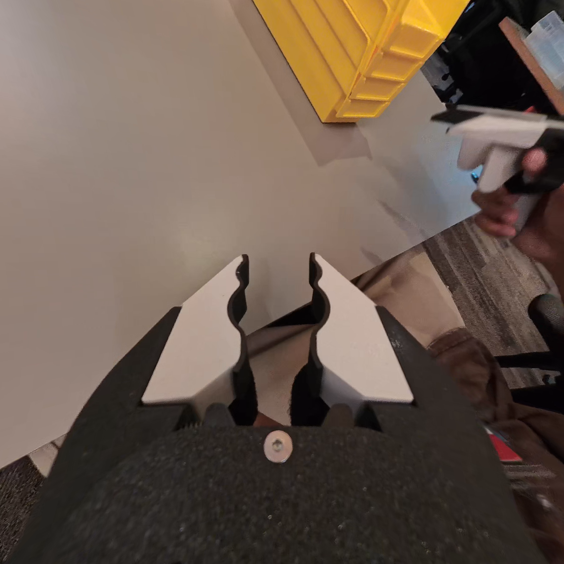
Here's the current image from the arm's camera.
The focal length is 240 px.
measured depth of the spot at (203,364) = 71 mm
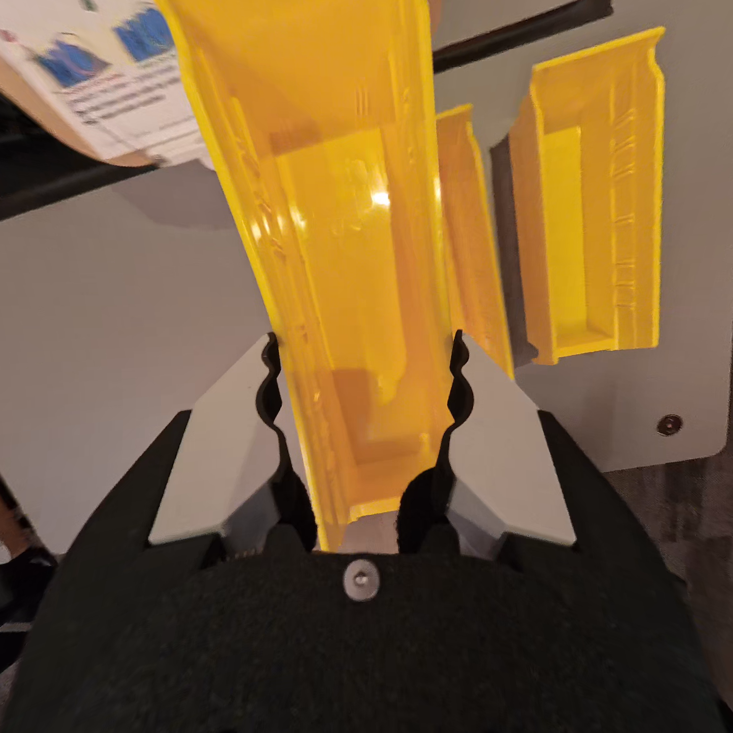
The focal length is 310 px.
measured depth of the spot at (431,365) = 211 mm
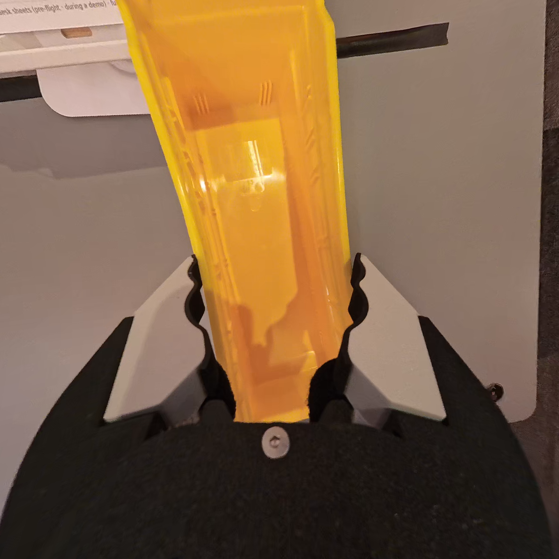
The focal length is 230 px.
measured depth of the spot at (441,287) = 354 mm
